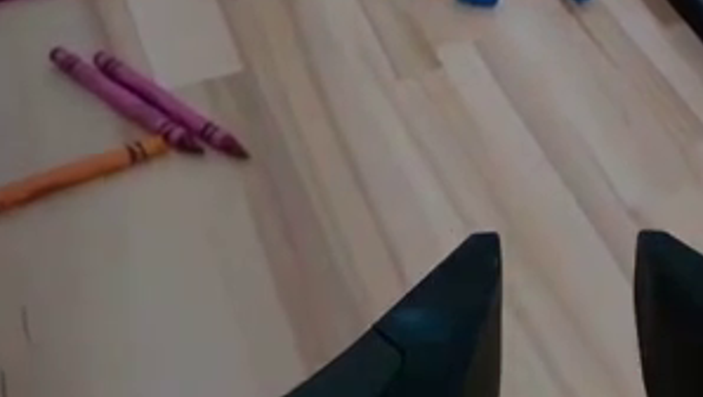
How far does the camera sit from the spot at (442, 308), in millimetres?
79 mm
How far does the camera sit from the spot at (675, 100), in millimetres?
395 mm
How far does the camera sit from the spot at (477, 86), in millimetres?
395 mm
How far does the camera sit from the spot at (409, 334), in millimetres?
74 mm
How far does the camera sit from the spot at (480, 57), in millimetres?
406 mm
